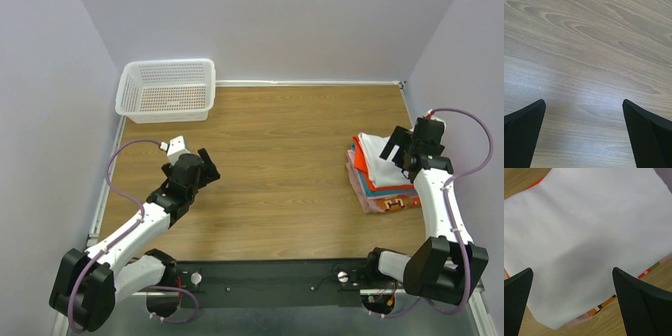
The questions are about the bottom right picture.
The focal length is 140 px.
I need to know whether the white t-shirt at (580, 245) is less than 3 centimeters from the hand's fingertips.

no

